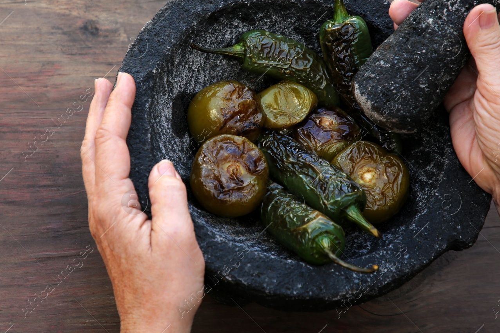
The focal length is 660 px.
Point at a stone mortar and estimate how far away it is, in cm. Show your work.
Pixel: (246, 236)
Edges: (166, 5), (402, 283)
Span in pixels = sqrt((402 - 166)**2 + (283 - 5)**2) = 365 px
Actual span ~ 20.8 cm
Depth = focal length * actual span / span in pixels = 660 * 20.8 / 365 = 37.6 cm
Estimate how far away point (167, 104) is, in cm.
39.4
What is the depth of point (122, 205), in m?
0.35
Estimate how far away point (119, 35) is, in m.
0.48
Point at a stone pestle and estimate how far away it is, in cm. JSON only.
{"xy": [428, 48], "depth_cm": 36.0}
